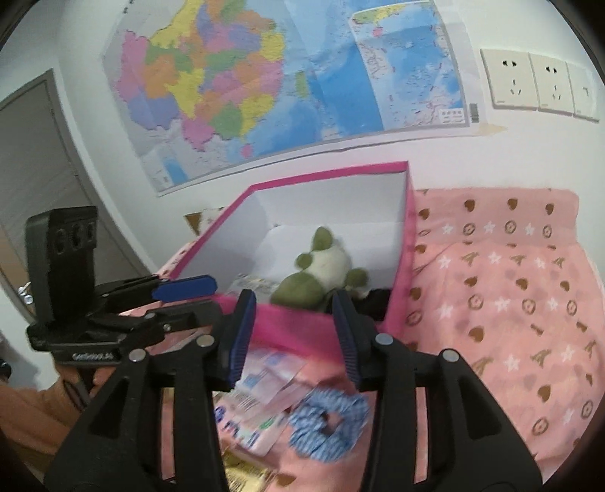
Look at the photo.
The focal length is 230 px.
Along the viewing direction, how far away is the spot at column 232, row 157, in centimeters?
47.2 cm or so.

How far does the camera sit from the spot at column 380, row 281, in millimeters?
It's 280 mm away.

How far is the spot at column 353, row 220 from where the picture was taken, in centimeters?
Close to 38.7 cm.

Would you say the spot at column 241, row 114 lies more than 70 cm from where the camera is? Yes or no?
no

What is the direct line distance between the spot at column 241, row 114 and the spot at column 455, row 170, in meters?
Roughly 0.384 m in a straight line.

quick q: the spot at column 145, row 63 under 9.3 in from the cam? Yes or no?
no

